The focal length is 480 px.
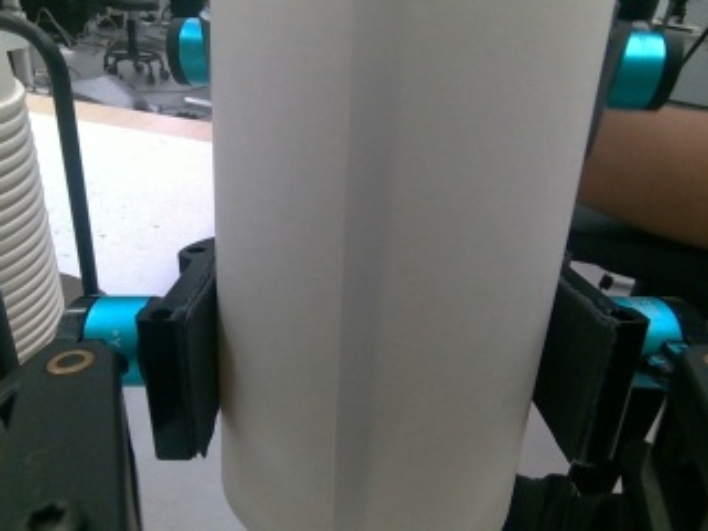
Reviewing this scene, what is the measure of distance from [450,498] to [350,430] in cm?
2.2

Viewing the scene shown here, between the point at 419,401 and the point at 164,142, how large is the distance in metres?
0.428

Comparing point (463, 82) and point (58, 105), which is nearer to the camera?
point (463, 82)

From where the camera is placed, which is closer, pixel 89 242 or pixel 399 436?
pixel 399 436

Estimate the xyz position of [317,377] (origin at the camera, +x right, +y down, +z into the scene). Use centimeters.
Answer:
(-0.6, 1.7, 7.1)

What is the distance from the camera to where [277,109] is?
0.063 meters

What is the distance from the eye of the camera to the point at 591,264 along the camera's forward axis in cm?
35.1

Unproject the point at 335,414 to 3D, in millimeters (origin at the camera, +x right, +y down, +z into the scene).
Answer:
(-3, 22, 72)

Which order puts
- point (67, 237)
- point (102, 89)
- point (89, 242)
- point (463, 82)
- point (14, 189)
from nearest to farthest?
point (463, 82)
point (14, 189)
point (89, 242)
point (67, 237)
point (102, 89)

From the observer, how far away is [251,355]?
0.076 m

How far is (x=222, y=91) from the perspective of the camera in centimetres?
7.0

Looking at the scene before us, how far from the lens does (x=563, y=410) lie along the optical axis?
8.3 centimetres

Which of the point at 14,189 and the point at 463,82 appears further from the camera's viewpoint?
the point at 14,189

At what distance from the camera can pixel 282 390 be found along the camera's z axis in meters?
0.074

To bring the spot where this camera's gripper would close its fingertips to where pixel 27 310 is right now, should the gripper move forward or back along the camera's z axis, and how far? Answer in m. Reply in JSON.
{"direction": "forward", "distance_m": 0.052}

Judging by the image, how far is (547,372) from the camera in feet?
0.285

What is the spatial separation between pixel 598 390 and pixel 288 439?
48 mm

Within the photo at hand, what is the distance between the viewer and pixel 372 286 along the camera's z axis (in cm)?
6.5

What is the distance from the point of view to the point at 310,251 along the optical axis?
0.215ft

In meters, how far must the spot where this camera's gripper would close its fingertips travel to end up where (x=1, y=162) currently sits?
0.118

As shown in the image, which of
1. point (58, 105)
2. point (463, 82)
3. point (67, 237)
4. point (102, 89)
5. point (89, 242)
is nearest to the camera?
point (463, 82)

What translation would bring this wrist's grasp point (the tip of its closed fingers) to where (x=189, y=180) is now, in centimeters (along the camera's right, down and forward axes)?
(-13.4, -7.5, 26.0)

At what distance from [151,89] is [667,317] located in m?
3.005

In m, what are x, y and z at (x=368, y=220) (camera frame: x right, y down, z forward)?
(0.002, -0.006, 0.063)

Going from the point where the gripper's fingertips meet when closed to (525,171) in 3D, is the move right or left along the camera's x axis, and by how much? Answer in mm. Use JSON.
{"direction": "right", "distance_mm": 20}

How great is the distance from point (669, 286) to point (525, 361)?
0.342 metres
